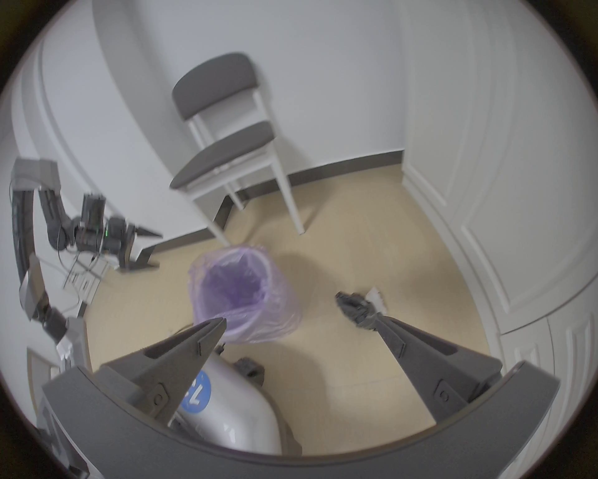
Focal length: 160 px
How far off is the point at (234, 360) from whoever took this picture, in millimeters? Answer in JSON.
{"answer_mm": 459}

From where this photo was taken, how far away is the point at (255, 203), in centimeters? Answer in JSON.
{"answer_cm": 100.6}

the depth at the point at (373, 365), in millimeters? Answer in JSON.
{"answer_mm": 361}

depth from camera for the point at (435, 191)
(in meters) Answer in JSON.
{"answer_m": 0.487}

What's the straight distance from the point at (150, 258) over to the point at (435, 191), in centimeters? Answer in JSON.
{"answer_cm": 184.0}

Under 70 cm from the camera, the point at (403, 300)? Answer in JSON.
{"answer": true}

